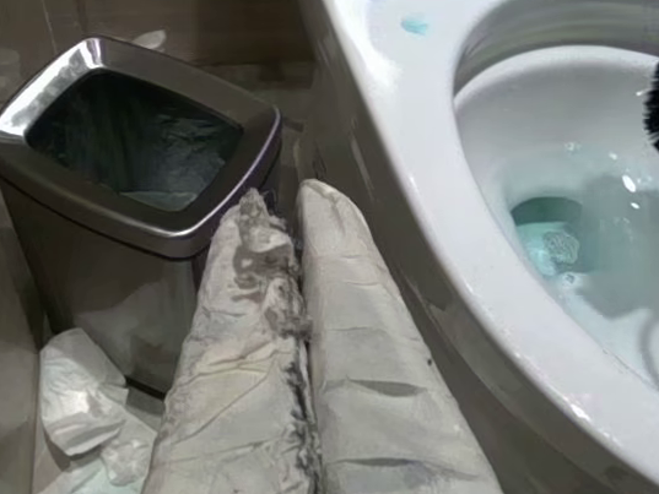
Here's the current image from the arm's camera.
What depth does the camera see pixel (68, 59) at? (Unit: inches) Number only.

28.9

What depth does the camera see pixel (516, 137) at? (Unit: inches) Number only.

28.4

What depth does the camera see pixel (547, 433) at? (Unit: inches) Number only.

17.7

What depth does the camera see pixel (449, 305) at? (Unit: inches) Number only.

18.9

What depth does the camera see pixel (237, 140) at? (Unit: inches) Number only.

28.5

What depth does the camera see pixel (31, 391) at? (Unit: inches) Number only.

32.5

